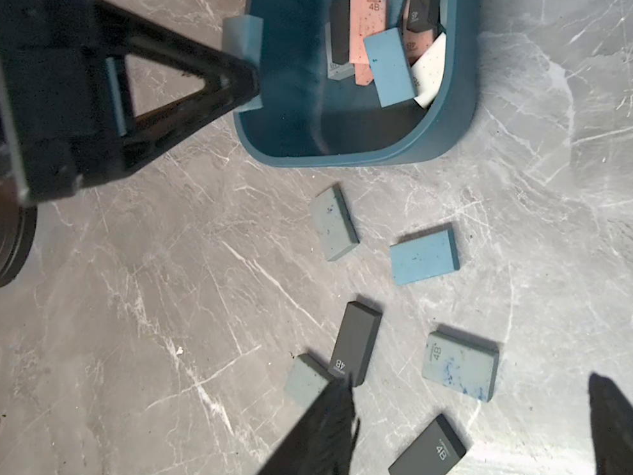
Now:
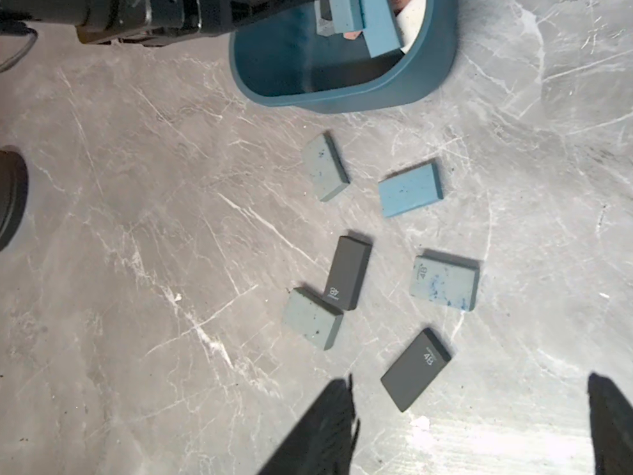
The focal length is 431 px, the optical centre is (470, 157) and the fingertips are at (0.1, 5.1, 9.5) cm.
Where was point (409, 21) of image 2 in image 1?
[426, 71]
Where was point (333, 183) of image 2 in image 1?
[342, 243]
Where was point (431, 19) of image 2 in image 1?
[450, 82]
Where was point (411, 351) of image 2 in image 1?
[422, 440]
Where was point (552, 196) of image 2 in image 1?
[581, 276]
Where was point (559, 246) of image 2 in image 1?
[590, 335]
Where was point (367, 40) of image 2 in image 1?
[379, 89]
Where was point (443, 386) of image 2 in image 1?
out of view
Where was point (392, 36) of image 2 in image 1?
[406, 86]
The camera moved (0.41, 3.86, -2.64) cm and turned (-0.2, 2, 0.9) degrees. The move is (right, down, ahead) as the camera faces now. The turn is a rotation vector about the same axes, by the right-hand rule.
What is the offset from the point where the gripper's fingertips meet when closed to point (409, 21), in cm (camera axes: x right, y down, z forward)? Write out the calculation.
Same point in image 1: (426, 71)
Lens distortion: small, but non-square pixels can throw off triangulation
Depth by eye ≈ 31.8 cm
Right of the camera ≈ -4.5 cm
Down from the camera ≈ -9.4 cm
Offset = (right, down, depth) - fingertips = (-4.5, -9.4, 31.8) - (0.1, 5.1, 9.5) = (-4.6, -14.5, 22.3) cm
Between the fingers? no
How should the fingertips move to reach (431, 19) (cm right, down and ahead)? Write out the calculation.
Same point in image 1: (450, 82)
Lens distortion: small, but non-square pixels can throw off triangulation
Depth by eye ≈ 25.5 cm
Right of the camera ≈ -2.3 cm
Down from the camera ≈ -7.6 cm
Offset = (right, down, depth) - fingertips = (-2.3, -7.6, 25.5) - (0.1, 5.1, 9.5) = (-2.4, -12.7, 16.0) cm
Between the fingers? no
